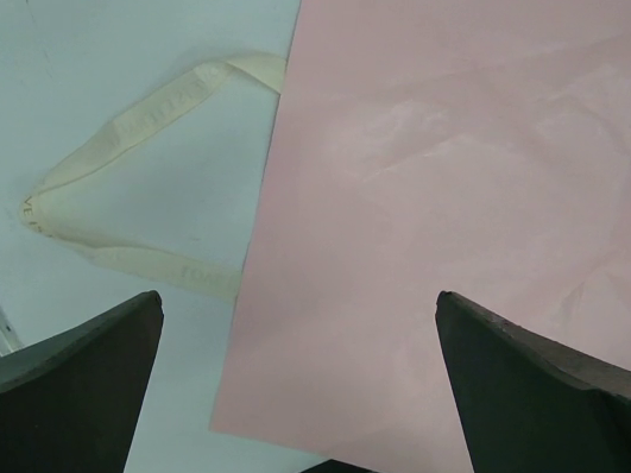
Of the point at x=81, y=416 and the point at x=372, y=270, the one sitting further away is the point at x=372, y=270.
The 3D distance between the point at x=115, y=17 and the point at x=81, y=416 comes to 32.9 centimetres.
The estimated depth of the point at x=359, y=292 from the camera is 36.5 centimetres.
From the look of it, the point at x=115, y=17 is 33.8 centimetres from the camera.
The point at x=26, y=333 and the point at x=159, y=16 sit about 27.0 centimetres from each other.
The estimated distance from the point at x=359, y=292 to the point at x=372, y=36 is 19.0 centimetres.
The point at x=372, y=36 lies at roughly 34.0 centimetres from the camera.
The distance from the camera to the point at x=159, y=16 is 33.8 centimetres.
